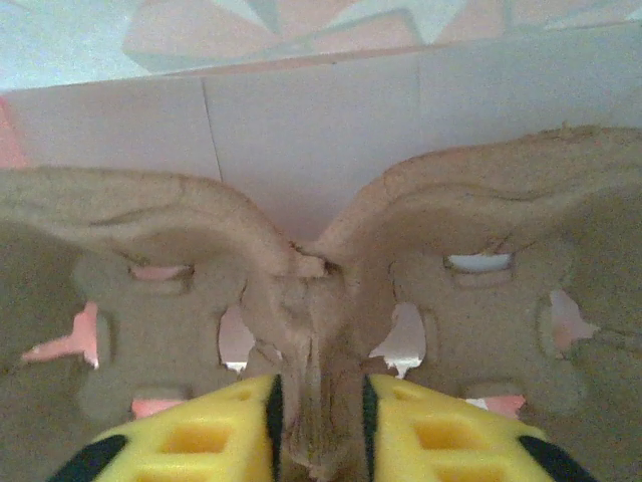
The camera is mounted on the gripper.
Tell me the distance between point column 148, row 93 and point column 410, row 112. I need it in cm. Roughly 8 cm
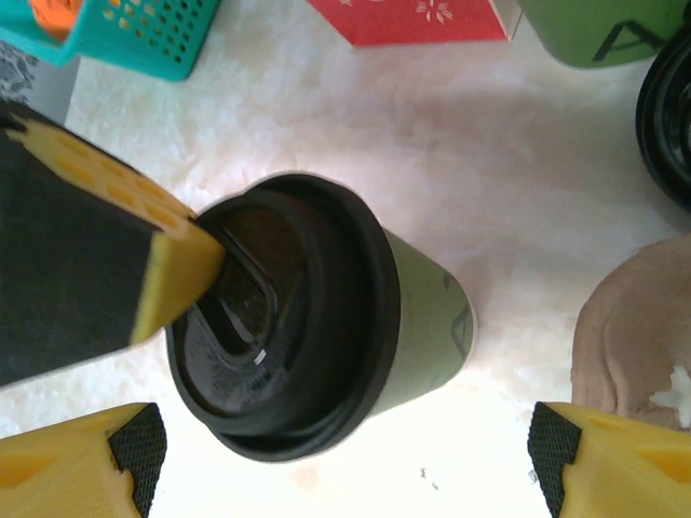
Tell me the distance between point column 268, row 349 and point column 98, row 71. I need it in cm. Roughly 60 cm
